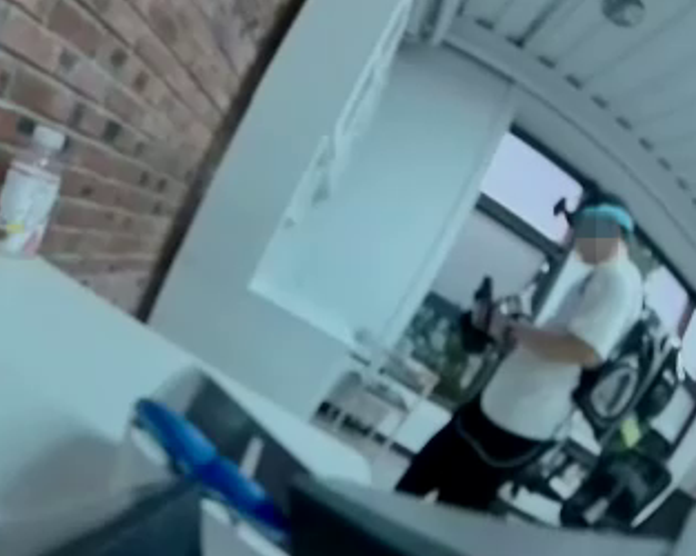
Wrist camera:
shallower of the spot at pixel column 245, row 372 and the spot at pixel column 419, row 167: the spot at pixel column 245, row 372
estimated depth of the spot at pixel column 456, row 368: 8.6 feet
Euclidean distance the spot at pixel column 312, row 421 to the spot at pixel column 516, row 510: 6.3 feet
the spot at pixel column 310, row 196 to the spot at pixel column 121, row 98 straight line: 2.5 feet
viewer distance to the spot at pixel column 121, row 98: 1.6 feet
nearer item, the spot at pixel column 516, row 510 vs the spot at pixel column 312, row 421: the spot at pixel column 312, row 421
